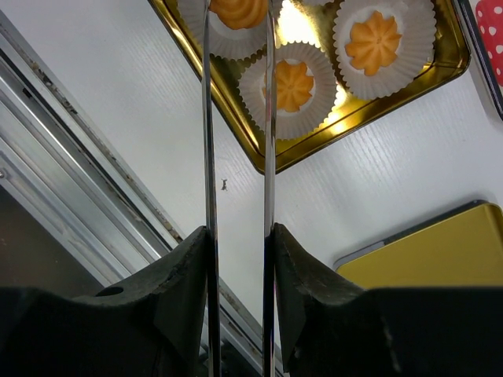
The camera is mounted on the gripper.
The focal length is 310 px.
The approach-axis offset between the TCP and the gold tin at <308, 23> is 16cm.
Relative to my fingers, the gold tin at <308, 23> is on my right.
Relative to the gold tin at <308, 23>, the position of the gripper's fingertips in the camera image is lower.
